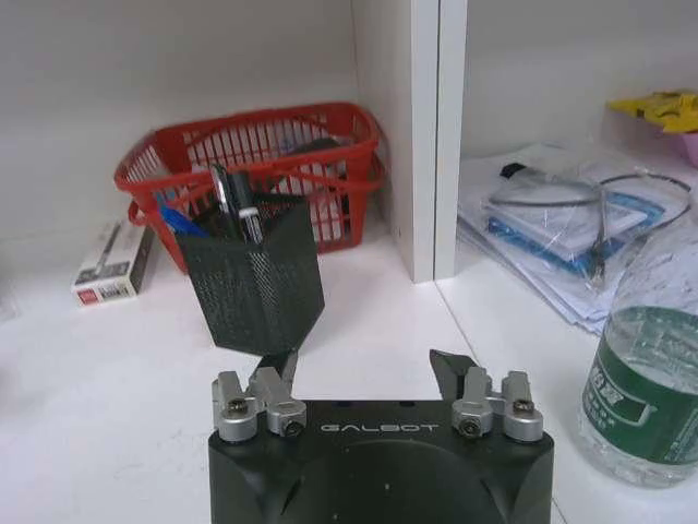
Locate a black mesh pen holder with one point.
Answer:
(256, 277)

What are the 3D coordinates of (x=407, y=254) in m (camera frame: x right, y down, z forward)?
(0.060, -0.010, 0.404)

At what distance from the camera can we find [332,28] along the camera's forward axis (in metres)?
0.48

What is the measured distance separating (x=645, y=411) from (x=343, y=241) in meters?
0.30

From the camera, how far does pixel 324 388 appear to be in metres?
0.31

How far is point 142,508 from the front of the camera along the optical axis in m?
0.25

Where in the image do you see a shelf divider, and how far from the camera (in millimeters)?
[420, 131], 317 millimeters

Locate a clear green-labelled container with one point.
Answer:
(642, 404)

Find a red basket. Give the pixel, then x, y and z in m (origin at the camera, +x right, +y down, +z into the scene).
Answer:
(262, 147), at (-0.101, -0.145, 0.527)

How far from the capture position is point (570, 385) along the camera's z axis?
0.29m

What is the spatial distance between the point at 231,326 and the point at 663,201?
1.427 ft

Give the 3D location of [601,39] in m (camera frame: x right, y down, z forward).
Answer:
(0.325, -0.284, 0.532)

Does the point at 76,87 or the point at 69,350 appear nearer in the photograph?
the point at 69,350

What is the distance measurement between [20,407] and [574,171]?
580mm

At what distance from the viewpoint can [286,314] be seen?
0.32 m

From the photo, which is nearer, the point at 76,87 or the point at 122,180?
the point at 122,180

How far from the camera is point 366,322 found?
359 millimetres

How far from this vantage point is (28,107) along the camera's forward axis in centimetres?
47.6

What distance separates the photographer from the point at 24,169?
512 mm

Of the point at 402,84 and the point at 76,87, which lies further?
the point at 76,87

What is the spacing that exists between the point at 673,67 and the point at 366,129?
1.480 feet
